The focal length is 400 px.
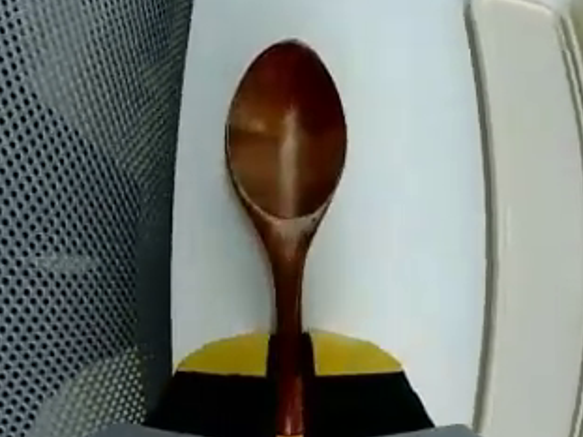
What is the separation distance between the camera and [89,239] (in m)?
0.129

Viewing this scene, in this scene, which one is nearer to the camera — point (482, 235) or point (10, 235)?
point (10, 235)

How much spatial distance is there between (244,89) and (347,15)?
5.6 cm

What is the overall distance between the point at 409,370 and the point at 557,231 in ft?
0.261

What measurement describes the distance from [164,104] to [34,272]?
0.091m

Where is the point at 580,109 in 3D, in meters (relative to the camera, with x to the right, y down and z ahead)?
(0.131, -0.043, 0.139)

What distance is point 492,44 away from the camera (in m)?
0.143

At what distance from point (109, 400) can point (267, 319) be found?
0.074 metres

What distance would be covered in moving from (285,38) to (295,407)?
5.28 inches

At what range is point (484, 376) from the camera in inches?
5.05

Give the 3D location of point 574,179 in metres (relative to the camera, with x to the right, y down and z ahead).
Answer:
(0.120, -0.012, 0.136)

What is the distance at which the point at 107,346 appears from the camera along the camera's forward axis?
0.137 meters

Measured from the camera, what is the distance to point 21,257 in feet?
0.336

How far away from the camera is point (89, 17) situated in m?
0.117

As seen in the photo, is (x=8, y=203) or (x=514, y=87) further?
(x=514, y=87)

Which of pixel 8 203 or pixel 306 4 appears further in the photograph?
pixel 306 4

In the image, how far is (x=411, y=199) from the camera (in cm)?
13.7

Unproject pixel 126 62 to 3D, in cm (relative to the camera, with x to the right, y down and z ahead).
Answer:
(-6.6, -6.0, 13.9)

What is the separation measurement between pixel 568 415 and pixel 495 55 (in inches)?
6.32

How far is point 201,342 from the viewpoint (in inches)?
5.16

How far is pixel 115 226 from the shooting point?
0.140m
